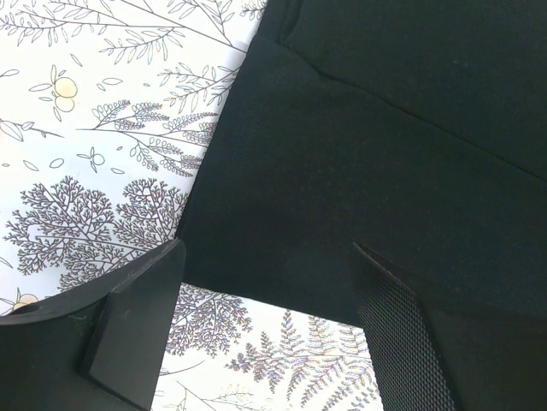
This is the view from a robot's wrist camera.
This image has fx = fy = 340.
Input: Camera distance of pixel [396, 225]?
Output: Approx. 0.207 m.
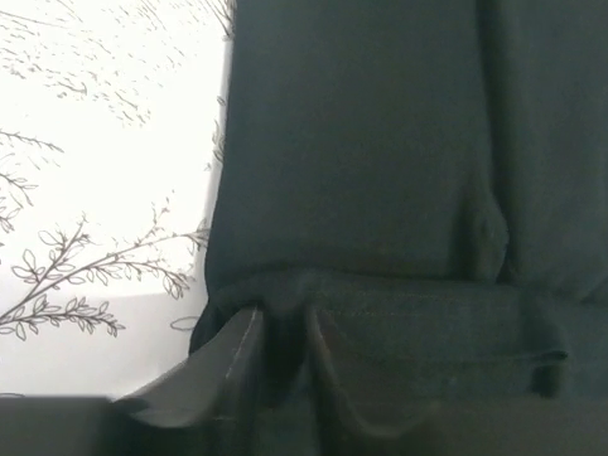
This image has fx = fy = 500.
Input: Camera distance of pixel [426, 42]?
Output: Approx. 0.184 m.
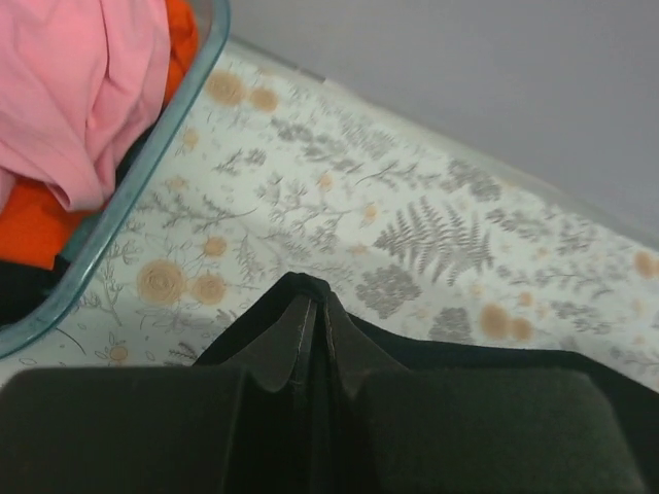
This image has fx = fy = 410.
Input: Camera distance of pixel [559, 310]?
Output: Approx. 0.498 m.
